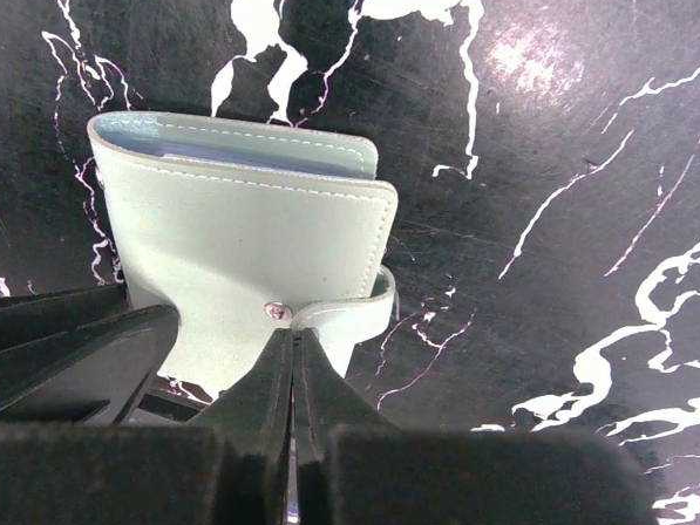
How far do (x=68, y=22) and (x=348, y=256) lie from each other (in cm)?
9.0

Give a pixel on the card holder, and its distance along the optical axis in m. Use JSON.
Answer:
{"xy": [236, 244], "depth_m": 0.138}

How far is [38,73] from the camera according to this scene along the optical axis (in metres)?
0.124

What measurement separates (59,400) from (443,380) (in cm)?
13.6

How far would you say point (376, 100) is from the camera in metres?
0.125

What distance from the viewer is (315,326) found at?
15.4 centimetres

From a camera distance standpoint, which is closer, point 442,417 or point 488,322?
point 488,322

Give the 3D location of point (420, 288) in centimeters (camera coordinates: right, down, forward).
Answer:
(2.2, 0.9, 16.8)

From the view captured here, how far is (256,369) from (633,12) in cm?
10.6

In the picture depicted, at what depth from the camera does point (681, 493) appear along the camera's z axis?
24.7 cm

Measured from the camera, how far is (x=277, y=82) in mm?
123

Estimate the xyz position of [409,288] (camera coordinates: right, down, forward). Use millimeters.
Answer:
(19, 9, 168)

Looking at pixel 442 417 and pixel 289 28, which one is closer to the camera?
pixel 289 28

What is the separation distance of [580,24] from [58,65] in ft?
0.401

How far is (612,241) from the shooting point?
0.149 metres

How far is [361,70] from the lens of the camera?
120 mm

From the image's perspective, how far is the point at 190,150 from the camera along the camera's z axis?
0.431 ft

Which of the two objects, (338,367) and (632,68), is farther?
(338,367)
